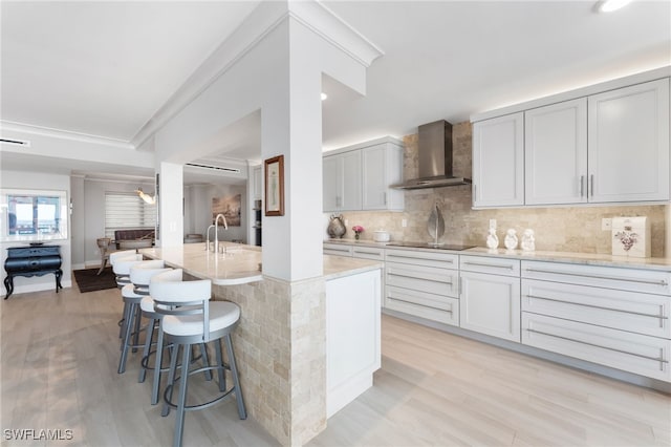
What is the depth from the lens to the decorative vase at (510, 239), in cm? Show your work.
Edges: (511, 228), (511, 250)
Real size parallel to the image plane ~ 25.4 cm
Apparent size = 250 - 228 = 22 px
Focal length ~ 280 px
Distance = focal length * real size / apparent size = 280 * 25.4 / 22 = 323.3 cm
